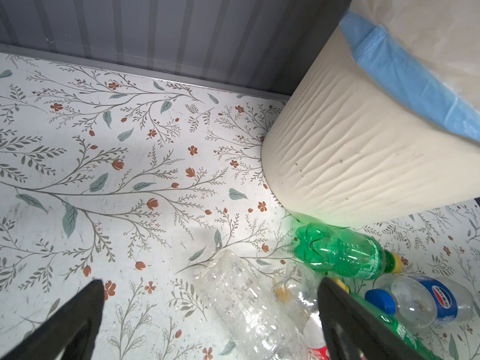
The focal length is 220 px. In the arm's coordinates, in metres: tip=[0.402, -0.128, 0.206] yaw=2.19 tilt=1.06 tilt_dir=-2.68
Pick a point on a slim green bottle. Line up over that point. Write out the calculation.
Slim green bottle: at (334, 249)
Going straight down, the gripper lands at: (163, 308)
Error right in the image ≈ 0.209 m
Error up in the image ≈ 0.060 m
Image right, in the arm's axes = (cos(yaw), sin(yaw)) = (cos(2.19), sin(2.19)) = (-0.580, 0.814)
Image up, in the arm's axes = (-sin(yaw), cos(yaw)) = (-0.814, -0.580)
Move = error right × image right + error up × image up = 0.209 × (-0.580, 0.814) + 0.060 × (-0.814, -0.580) = (-0.170, 0.135) m
New position = tip + move = (0.402, -0.128) + (-0.170, 0.135) = (0.232, 0.007) m
Length of the move = √((-0.170)² + 0.135²) = 0.217 m
Already lined up (within 0.02 m)? 0.217 ≥ 0.02, so no
